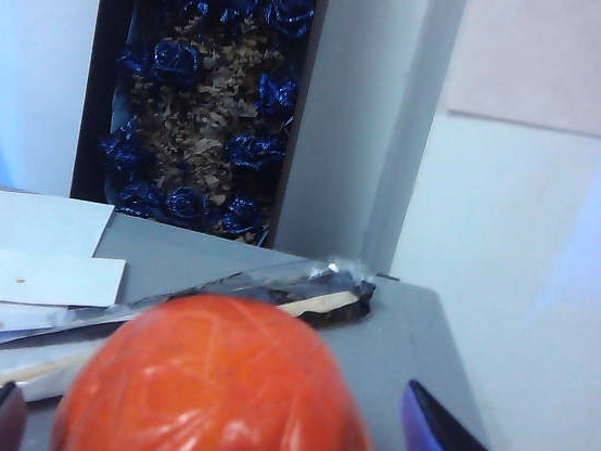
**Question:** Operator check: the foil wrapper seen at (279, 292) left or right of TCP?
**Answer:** Right.

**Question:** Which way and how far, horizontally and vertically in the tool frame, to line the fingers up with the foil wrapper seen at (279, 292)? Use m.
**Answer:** Right: 0.016 metres, down: 0.094 metres.

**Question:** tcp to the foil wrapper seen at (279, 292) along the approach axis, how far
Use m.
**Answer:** Around 0.130 metres.

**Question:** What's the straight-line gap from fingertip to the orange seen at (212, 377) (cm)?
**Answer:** Around 0.4 centimetres.

